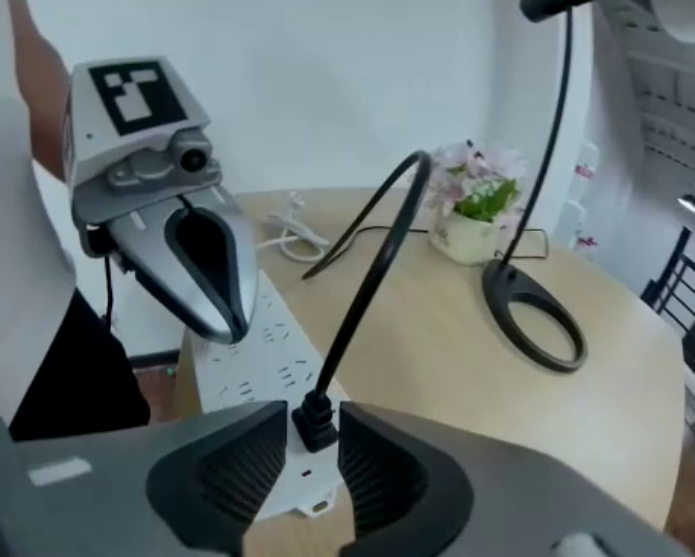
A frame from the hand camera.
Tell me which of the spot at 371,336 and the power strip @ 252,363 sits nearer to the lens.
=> the power strip @ 252,363
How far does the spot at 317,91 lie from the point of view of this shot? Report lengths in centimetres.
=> about 59.0 cm
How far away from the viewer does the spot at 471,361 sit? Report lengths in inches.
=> about 8.4 in
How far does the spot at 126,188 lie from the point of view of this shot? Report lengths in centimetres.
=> about 8.9 cm
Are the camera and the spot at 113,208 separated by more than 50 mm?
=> yep
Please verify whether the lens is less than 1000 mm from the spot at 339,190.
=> yep
